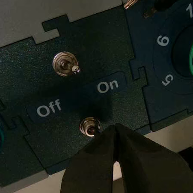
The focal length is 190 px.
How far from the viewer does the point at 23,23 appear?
0.374ft

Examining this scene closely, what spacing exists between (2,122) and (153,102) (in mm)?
118

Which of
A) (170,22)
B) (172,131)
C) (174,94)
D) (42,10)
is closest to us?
(42,10)

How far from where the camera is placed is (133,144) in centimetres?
9.8

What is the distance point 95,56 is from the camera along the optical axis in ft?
0.431

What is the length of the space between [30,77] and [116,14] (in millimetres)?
72

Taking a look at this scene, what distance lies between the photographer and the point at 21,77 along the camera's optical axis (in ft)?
0.411

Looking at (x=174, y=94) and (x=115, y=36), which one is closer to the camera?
(x=115, y=36)

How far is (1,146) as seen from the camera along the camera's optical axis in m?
0.139

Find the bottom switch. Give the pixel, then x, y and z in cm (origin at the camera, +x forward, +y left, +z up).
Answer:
(90, 126), at (14.6, 0.5, -2.4)

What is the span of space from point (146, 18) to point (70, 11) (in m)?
0.053

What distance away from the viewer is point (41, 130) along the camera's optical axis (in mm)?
143

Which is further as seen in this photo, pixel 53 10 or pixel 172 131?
pixel 172 131

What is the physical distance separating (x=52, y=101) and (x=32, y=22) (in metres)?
0.054

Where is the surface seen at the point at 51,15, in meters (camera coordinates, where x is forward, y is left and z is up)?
(0.116, 0.028, 0.050)

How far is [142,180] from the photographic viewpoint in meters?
0.073

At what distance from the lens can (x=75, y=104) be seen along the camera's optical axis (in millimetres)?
141

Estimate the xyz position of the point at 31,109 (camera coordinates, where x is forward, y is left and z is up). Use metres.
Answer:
(0.135, 0.046, -0.010)
